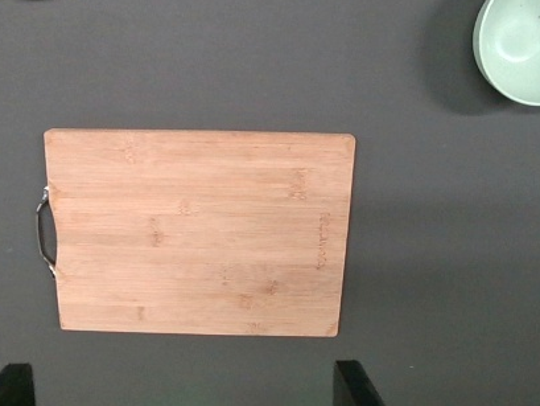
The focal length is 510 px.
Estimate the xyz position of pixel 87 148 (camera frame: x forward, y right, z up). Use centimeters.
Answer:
(52.9, -19.5, 5.8)

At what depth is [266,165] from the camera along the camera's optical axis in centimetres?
55.0

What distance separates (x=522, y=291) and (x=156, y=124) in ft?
1.529

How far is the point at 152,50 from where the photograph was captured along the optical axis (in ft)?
1.708

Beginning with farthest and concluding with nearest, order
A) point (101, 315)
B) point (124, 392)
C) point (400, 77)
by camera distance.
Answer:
point (124, 392) > point (101, 315) > point (400, 77)

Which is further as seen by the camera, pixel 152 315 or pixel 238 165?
pixel 152 315

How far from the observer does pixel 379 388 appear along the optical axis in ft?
2.147

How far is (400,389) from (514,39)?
0.423 meters

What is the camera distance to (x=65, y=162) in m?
0.531

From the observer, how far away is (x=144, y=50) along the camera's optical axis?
1.706ft

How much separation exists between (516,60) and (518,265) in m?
0.233

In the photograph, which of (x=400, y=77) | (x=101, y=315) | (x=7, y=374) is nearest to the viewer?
(x=7, y=374)

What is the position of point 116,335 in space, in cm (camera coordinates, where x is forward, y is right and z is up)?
(60.7, -18.7, -16.1)

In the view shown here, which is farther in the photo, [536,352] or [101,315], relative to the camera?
[536,352]

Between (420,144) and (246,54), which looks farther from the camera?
(420,144)

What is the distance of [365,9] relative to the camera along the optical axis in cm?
52.7

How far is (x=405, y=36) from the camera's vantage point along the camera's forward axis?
1.766ft

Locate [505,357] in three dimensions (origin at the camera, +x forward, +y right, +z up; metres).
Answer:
(0.655, 0.285, -0.189)

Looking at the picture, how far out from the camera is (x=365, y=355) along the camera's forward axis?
2.097ft

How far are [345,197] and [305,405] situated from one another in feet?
0.911

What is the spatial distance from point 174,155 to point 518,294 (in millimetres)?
432

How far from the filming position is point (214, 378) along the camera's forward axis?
63.3 cm

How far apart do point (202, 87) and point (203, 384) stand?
0.361 meters
